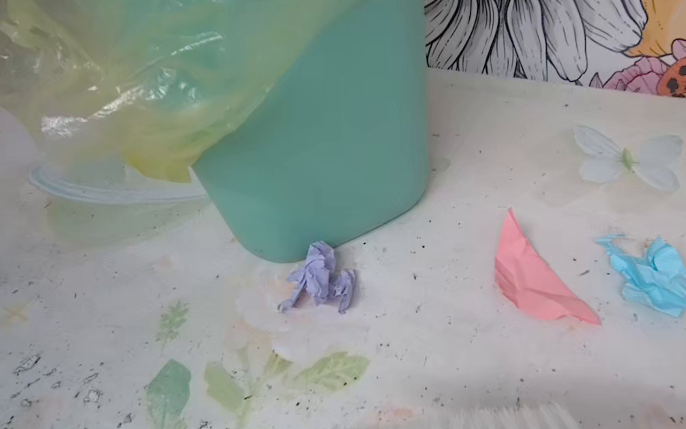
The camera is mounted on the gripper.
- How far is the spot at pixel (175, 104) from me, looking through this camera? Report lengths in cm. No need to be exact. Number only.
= 24
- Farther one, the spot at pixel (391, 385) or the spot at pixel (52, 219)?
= spot at pixel (52, 219)
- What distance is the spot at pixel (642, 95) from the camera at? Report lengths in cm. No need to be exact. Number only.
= 46
